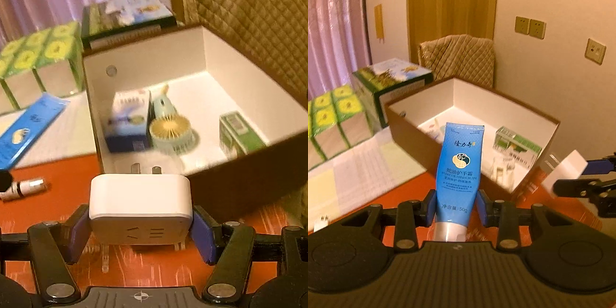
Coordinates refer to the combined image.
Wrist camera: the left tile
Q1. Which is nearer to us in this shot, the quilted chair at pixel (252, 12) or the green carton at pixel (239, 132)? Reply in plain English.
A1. The green carton is closer to the camera.

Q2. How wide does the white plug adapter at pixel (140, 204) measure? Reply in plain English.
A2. Best guess: 0.047 m.

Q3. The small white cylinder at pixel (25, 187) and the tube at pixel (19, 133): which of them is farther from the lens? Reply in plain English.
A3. The small white cylinder, it's more distant.

